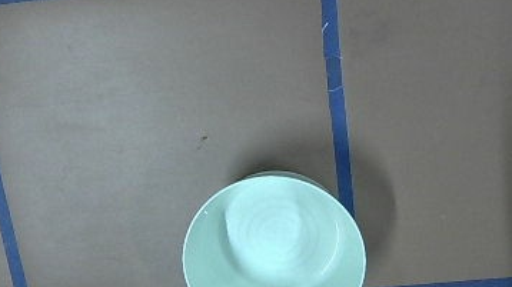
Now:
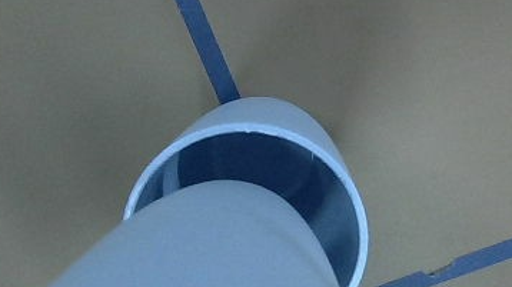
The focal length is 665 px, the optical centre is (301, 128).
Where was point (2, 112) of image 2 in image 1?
out of view
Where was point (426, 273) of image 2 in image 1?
out of view
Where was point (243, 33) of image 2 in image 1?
out of view
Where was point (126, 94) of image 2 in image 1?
out of view
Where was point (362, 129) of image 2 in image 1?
out of view
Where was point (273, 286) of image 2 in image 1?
out of view
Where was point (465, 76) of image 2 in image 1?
out of view
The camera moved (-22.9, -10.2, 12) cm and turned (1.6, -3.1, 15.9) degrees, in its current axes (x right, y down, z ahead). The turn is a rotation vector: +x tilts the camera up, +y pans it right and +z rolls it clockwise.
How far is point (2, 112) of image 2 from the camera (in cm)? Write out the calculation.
Match in image 1: out of view, so can't triangulate
Depth ≈ 31.0 cm
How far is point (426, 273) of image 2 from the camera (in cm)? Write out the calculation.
Match in image 1: out of view, so can't triangulate
Depth ≈ 32.5 cm
